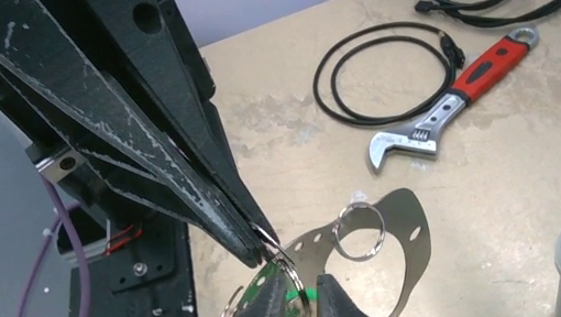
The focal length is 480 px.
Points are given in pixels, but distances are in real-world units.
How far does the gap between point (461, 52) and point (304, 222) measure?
27.3 centimetres

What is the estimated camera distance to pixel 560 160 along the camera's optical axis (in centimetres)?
43.9

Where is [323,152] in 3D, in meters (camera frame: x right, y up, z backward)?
(0.048, 0.006, -0.525)

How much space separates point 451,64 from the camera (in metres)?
0.54

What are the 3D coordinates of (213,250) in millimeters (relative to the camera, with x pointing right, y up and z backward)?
(-67, -94, -488)

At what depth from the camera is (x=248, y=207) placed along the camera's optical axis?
153mm

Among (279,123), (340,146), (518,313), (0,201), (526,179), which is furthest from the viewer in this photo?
(0,201)

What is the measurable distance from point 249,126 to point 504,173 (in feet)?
0.96

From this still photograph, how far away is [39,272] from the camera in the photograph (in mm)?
524

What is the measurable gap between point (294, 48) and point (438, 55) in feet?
0.63

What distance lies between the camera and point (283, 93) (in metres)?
0.60

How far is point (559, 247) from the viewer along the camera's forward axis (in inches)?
11.04

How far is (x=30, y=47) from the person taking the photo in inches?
5.23

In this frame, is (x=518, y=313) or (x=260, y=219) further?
(x=518, y=313)

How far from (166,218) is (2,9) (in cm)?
40.0

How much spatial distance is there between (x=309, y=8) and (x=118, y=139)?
0.60m

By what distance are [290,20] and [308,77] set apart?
12.8cm

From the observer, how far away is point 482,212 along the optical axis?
16.85 inches

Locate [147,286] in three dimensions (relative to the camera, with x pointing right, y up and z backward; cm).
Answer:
(-13.1, -12.7, -47.5)

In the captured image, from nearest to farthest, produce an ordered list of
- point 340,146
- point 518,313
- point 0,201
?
point 518,313 < point 340,146 < point 0,201

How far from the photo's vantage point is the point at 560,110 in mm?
472

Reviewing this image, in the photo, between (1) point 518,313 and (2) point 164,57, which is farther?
(1) point 518,313

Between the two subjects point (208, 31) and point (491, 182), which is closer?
point (491, 182)
